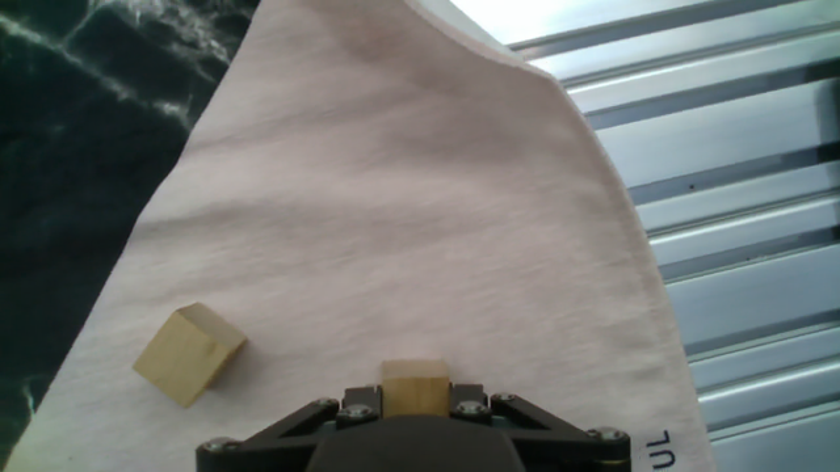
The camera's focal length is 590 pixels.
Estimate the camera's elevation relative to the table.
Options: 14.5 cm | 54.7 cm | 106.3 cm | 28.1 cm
28.1 cm

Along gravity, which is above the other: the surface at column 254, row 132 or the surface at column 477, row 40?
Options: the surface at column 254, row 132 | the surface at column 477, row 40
the surface at column 477, row 40

